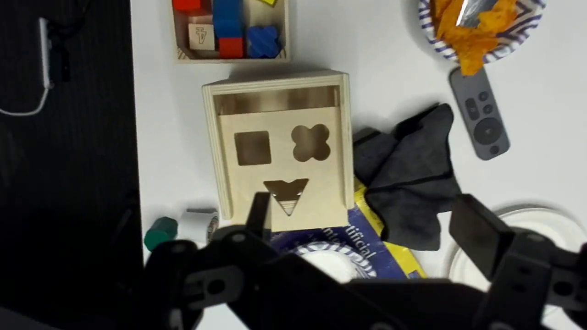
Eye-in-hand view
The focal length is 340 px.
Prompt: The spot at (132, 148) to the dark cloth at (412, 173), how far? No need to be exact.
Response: approx 107 centimetres

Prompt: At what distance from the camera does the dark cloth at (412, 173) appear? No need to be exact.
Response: Close to 44 centimetres.

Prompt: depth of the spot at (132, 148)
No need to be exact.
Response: I'd say 121 centimetres.

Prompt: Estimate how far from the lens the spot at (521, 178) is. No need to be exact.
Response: Roughly 47 centimetres.

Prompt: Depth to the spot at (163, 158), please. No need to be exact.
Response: 48 centimetres or so.

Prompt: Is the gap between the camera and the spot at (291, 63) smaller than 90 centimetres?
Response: yes

